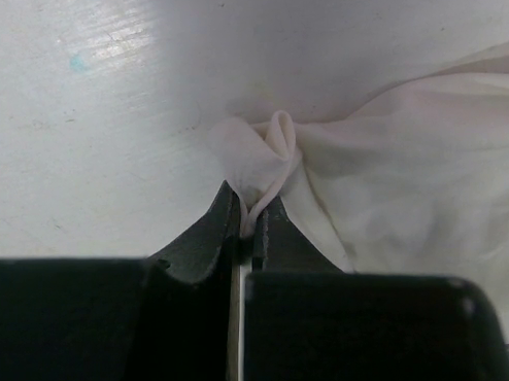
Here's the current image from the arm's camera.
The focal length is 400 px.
Prompt: Is the separation between the fabric at (466,176) and the tool tip below 4 cm?
Response: no

